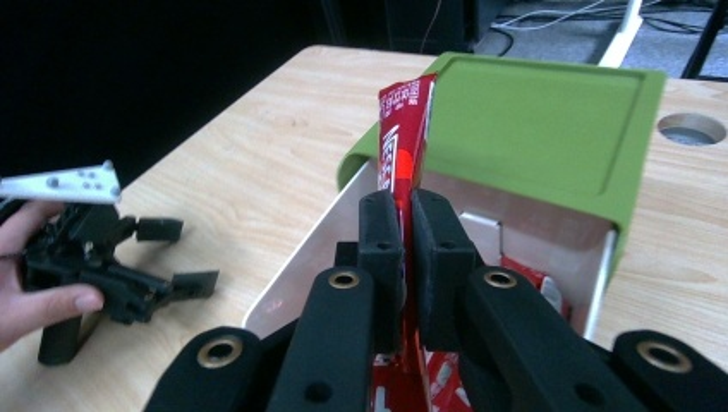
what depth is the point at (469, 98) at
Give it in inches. Looking through the camera, the point at (469, 98) is about 9.3in away.
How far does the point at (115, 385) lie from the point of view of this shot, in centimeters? The point at (115, 385) lies at roughly 28.9cm from the camera.
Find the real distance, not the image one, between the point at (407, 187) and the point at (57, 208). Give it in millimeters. The straight-line distance between the point at (407, 187) and the point at (57, 208) is 279mm.
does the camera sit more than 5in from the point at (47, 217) yes
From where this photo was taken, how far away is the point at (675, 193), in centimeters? The distance from the camera to the point at (675, 193) is 30.2cm.
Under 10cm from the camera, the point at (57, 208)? no
